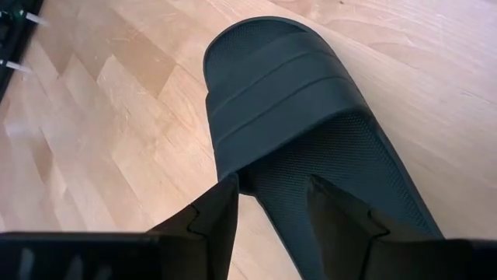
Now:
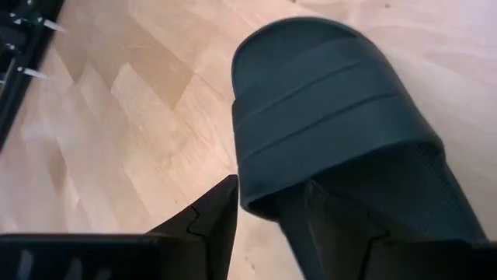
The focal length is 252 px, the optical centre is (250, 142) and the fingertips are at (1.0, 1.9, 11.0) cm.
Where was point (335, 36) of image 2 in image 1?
[288, 31]
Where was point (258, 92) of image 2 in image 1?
[227, 84]
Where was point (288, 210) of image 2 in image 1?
[262, 184]
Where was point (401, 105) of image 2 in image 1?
[337, 84]
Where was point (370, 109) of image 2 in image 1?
[313, 89]
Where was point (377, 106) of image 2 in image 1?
[319, 86]
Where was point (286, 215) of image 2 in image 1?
[261, 189]
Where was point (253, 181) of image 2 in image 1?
[227, 159]
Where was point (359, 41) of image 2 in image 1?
[308, 35]
